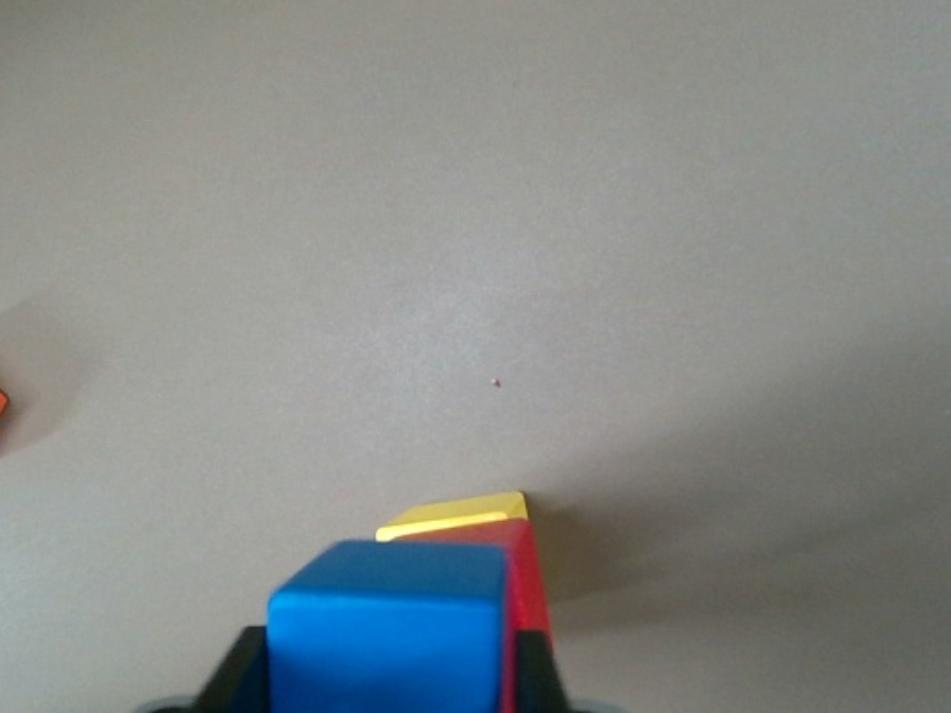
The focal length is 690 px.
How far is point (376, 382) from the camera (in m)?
0.30
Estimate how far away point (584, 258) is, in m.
0.28
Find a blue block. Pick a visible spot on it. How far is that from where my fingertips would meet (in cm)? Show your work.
Where the fingertips would meet: pixel (398, 666), depth ≈ 16.4 cm
Blue block: pixel (381, 630), depth ≈ 13.9 cm
Forward = object depth - fingertip depth = 13.9 - 16.4 = -2.5 cm
Right of the fingertips ≈ -0.2 cm
Down from the fingertips ≈ -1.6 cm
Total distance = √(forward² + right² + down²) = √((-2.5)² + (-0.2)² + (-1.6)²) = 3.0 cm
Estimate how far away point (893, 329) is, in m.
0.25
